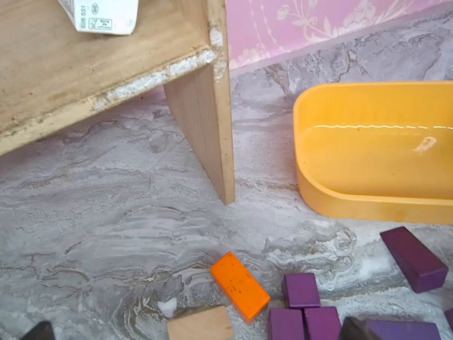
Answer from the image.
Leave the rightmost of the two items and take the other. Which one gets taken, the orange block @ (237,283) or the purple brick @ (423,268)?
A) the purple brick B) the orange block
B) the orange block
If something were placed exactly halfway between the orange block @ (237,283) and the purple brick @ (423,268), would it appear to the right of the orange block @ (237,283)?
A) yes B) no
A) yes
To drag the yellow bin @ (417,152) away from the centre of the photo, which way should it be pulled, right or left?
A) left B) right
B) right
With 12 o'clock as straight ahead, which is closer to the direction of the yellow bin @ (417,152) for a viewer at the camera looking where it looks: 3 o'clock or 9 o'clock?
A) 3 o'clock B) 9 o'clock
A) 3 o'clock
